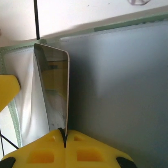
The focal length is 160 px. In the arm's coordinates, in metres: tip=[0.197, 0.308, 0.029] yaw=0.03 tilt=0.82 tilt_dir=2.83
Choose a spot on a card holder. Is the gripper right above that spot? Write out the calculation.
Card holder: at (127, 82)
Where the gripper would land: (83, 129)
Error right in the image ~ 0.027 m
Error up in the image ~ 0.035 m
Image right, in the arm's axes = (cos(yaw), sin(yaw)) = (cos(0.03), sin(0.03)) = (1.000, 0.030)
Image up, in the arm's axes = (-sin(yaw), cos(yaw)) = (-0.030, 1.000)
Move = error right * image right + error up * image up = 0.027 * (1.000, 0.030) + 0.035 * (-0.030, 1.000) = (0.026, 0.036) m
New position = tip + move = (0.197, 0.308) + (0.026, 0.036) = (0.223, 0.344) m
Length of the move = sqrt(0.026**2 + 0.036**2) = 0.044 m
Lined up (within 0.02 m)? 0.044 >= 0.02, so no
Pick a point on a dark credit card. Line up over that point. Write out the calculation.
Dark credit card: at (55, 82)
Where the gripper would land: (83, 129)
Error right in the image ~ -0.014 m
Error up in the image ~ 0.030 m
Image right, in the arm's axes = (cos(yaw), sin(yaw)) = (cos(0.03), sin(0.03)) = (1.000, 0.030)
Image up, in the arm's axes = (-sin(yaw), cos(yaw)) = (-0.030, 1.000)
Move = error right * image right + error up * image up = -0.014 * (1.000, 0.030) + 0.030 * (-0.030, 1.000) = (-0.015, 0.030) m
New position = tip + move = (0.197, 0.308) + (-0.015, 0.030) = (0.182, 0.338) m
Length of the move = sqrt((-0.015)**2 + 0.030**2) = 0.034 m
Already lined up (within 0.02 m)? 0.034 >= 0.02, so no
